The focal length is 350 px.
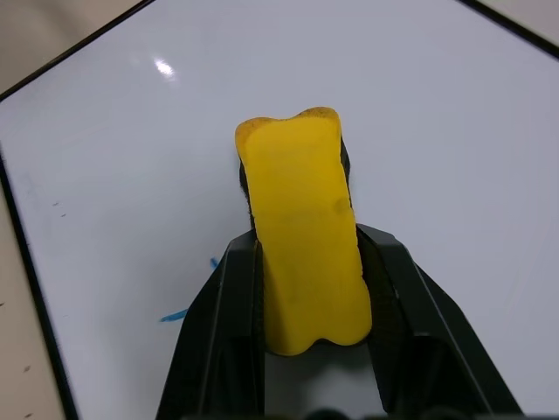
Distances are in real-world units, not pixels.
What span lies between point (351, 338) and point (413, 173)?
6.0 cm

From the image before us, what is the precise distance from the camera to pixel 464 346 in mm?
61

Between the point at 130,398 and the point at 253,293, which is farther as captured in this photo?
the point at 130,398

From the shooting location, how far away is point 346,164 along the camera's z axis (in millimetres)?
110

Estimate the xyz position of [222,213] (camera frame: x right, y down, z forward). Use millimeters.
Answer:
(-18, 1, 118)

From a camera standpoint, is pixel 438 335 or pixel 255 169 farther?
pixel 255 169

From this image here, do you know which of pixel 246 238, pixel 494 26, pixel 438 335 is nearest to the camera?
pixel 438 335

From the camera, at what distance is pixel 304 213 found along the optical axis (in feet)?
0.294

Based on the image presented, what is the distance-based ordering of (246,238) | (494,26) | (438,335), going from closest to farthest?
(438,335)
(246,238)
(494,26)

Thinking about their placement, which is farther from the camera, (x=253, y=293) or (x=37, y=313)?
(x=37, y=313)

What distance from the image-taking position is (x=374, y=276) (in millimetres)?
81

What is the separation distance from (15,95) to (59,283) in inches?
4.15

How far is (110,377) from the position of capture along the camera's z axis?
0.342 feet

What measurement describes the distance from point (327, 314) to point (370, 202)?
0.044 meters

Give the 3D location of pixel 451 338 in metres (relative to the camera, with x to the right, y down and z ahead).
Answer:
(0.032, 0.023, 0.062)

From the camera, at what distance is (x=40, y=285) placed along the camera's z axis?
0.121 meters

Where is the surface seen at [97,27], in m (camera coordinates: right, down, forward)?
(-0.090, -0.092, 0.172)

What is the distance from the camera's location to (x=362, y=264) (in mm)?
91

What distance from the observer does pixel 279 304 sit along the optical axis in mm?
85

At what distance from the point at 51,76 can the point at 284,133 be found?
0.447 ft

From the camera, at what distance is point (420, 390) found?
0.067 m

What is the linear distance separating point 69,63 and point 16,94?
0.097 ft
